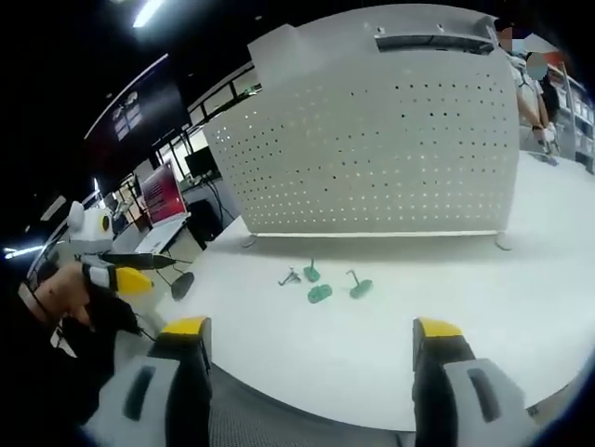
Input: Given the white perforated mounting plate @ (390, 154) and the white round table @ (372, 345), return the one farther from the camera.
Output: The white perforated mounting plate
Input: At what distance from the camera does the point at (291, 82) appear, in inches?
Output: 11.5 inches
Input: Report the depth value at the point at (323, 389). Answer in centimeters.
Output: 20.2 centimeters
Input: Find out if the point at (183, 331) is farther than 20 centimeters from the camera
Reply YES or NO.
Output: NO
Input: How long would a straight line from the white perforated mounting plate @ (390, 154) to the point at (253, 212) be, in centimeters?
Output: 39.4 centimeters
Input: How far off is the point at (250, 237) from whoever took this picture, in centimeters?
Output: 61.1 centimeters
